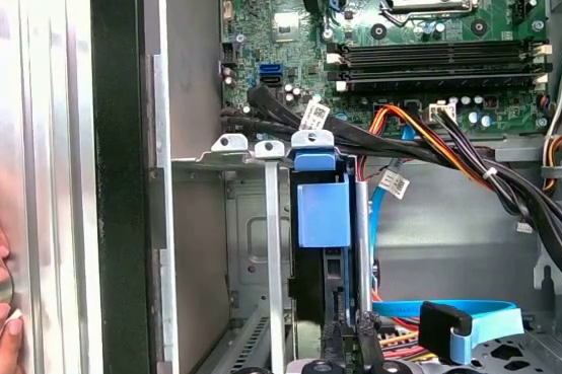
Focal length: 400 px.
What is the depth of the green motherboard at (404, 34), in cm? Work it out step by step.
Actual span ≈ 24.2 cm
Opposite edges: (222, 34), (545, 34)
Span in pixels = 545 - 222 = 323 px
Distance from the camera = focal length × actual span / span in pixels = 400 × 24.2 / 323 = 30.0 cm
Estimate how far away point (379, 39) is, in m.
0.301
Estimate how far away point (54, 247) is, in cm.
33.2
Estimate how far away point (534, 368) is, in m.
0.243
